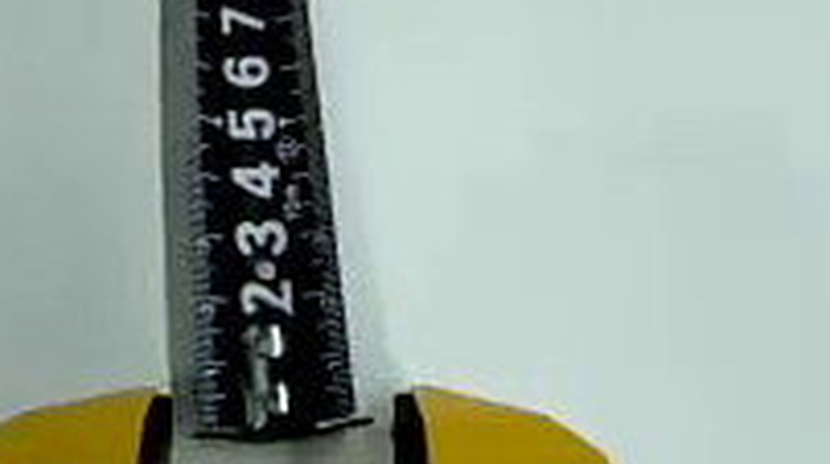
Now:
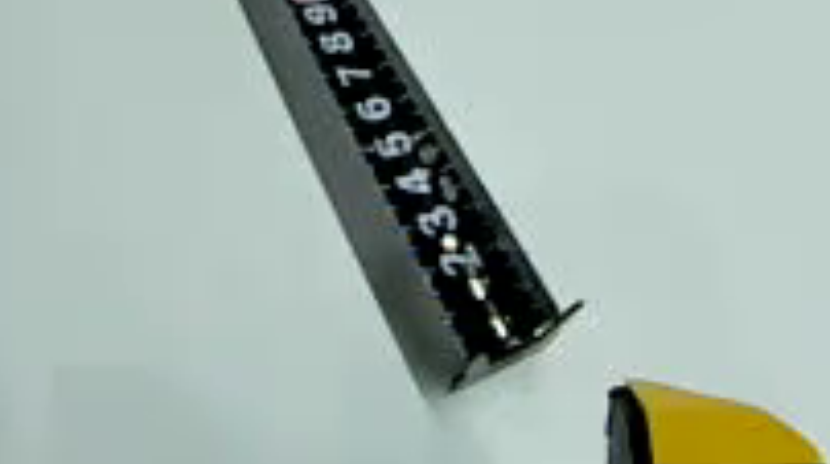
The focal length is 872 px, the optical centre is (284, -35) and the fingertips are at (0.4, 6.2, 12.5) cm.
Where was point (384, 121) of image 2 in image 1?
[252, 90]
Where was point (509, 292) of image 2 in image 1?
[308, 362]
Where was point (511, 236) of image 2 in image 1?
[338, 287]
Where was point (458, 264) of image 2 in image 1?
[262, 301]
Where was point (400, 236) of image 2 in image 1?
[203, 245]
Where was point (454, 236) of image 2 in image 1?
[274, 263]
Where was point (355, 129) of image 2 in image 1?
[207, 93]
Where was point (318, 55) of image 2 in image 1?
out of view
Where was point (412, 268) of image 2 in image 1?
[204, 291]
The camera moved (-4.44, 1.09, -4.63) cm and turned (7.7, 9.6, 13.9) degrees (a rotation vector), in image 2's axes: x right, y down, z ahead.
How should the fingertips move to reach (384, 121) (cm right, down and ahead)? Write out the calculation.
In image 1: (252, 90)
Lens distortion: small
Without the rotation = (252, 90) rotated by (-7.7, -9.6, -13.9) degrees = (149, 238)
Disparity in x = 149 − 384 = -235 px
Pixels from centre = 149 − 284 = -135 px
Depth = (focal length × move right − pixels from centre × move ahead) ÷ disparity = (872 × (-4.44) − (-135) × (-4.63)) ÷ (-235) = (-3871.68 − 625.05) ÷ (-235) = -4496.73 ÷ (-235) = 19.1 cm
Right of the camera = (x − centre x) × depth ÷ focal length = (384 − 284) × 19.1 ÷ 872 = 2.2 cm
Down from the camera = (y − centre y) × depth ÷ focal length = (121 − (-35)) × 19.1 ÷ 872 = 3.4 cm
Offset = (right, down, depth) − fingertips = (2.2, 3.4, 19.1) − (0.4, 6.2, 12.5) = (1.8, -2.8, 6.6) cm
Between the fingers? no
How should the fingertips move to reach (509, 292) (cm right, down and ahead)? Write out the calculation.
In image 1: (308, 362)
Lens distortion: large, but it has little effect on this depth
Without the rotation = (308, 362) rotated by (-7.7, -9.6, -13.9) degrees = (276, 512)
Disparity in x = 276 − 509 = -233 px
Pixels from centre = 276 − 284 = -8 px
Depth = (focal length × move right − pixels from centre × move ahead) ÷ disparity = (872 × (-4.44) − (-8) × (-4.63)) ÷ (-233) = (-3871.68 − 37.04) ÷ (-233) = -3908.72 ÷ (-233) = 16.8 cm
Right of the camera ≈ 4.7 cm
Down from the camera ≈ 6.8 cm
Offset = (right, down, depth) − fingertips = (4.7, 6.8, 16.8) − (0.4, 6.2, 12.5) = (4.3, 0.6, 4.3) cm
Between the fingers? no
